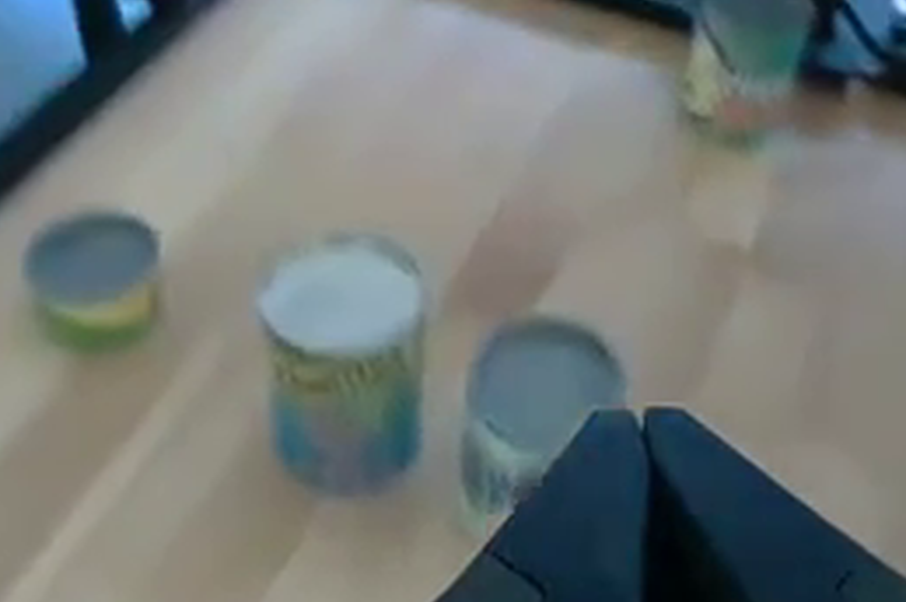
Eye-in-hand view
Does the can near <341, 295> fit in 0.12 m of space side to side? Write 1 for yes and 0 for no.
1
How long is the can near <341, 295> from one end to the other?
Roughly 0.116 m at its longest.
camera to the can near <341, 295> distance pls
I'd say 0.463 m.
